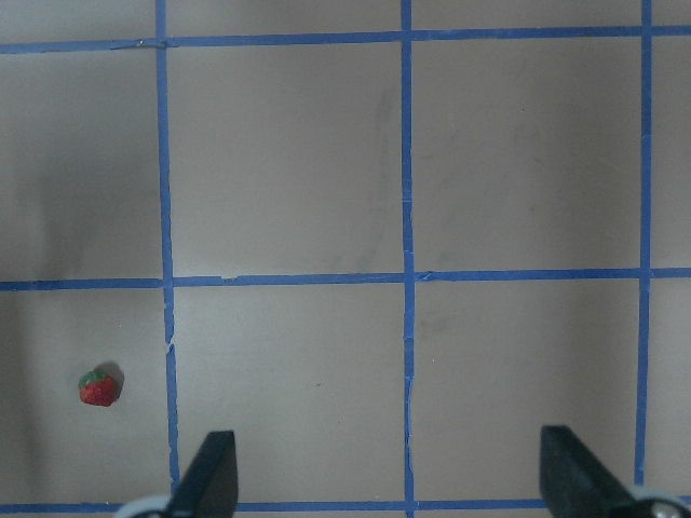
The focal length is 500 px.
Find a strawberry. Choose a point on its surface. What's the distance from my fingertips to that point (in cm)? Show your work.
Where the fingertips would meet: at (385, 441), depth ≈ 16.0 cm
Strawberry: at (97, 385), depth ≈ 48.5 cm
Ahead = object depth - fingertip depth = 48.5 - 16.0 = 32.5 cm
Right of the fingertips ≈ -25.4 cm
Down from the fingertips ≈ 6.4 cm
Distance = √(ahead² + right² + down²) = √(32.5² + (-25.4)² + 6.4²) = 41.7 cm
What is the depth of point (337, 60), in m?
0.486
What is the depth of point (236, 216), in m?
0.497
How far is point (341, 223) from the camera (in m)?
0.497
